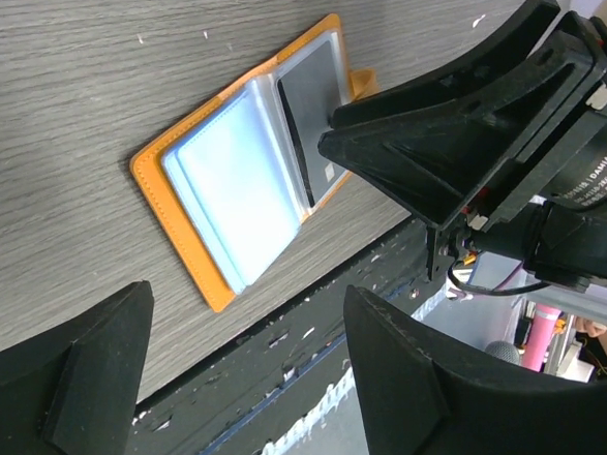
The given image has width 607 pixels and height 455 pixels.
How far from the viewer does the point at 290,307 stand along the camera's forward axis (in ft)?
1.03

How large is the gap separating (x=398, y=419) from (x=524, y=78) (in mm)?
158

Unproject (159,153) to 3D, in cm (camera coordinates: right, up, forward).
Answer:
(-6.5, 3.3, 19.6)

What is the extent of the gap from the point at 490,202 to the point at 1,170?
0.23 meters

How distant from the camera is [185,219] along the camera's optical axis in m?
0.21

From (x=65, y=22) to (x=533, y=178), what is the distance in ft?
0.69

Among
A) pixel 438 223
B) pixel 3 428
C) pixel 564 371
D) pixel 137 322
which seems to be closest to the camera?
pixel 3 428

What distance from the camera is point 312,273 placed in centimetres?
32.1

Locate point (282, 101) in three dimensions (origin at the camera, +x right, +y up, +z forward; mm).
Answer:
(-12, 68, 242)

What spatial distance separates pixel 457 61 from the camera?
250 mm

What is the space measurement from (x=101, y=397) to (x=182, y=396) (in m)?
0.17

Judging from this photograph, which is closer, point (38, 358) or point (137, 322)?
point (38, 358)

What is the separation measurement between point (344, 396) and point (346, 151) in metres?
0.25

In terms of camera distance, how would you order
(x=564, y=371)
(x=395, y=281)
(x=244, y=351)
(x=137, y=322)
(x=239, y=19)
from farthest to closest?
(x=564, y=371)
(x=395, y=281)
(x=244, y=351)
(x=239, y=19)
(x=137, y=322)

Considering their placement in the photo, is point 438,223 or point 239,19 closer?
point 239,19

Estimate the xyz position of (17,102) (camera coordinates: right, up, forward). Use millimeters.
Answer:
(-103, 45, 150)

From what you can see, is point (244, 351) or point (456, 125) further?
point (244, 351)

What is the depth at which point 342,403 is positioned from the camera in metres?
0.41

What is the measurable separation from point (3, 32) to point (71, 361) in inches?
4.96

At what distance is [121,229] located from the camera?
194 mm

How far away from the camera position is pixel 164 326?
229 mm

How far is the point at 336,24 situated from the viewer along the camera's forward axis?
268 mm

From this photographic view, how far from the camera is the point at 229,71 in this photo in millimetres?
221
